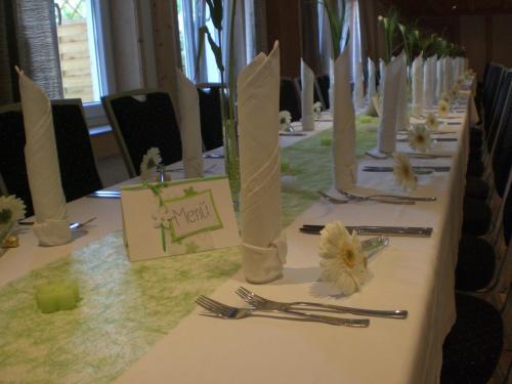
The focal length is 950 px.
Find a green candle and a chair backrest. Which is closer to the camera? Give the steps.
Green candle: pixel (56, 296), depth ≈ 113.1 cm
Chair backrest: pixel (143, 126), depth ≈ 242.8 cm
Compare the depths: 113.1 < 242.8
Answer: green candle
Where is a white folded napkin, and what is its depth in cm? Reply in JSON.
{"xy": [260, 169], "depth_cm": 116.7}
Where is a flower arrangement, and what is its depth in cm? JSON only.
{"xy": [342, 259], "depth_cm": 115.4}
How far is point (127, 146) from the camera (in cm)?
231.5
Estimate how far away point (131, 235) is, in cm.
130.3
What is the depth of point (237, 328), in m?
1.067
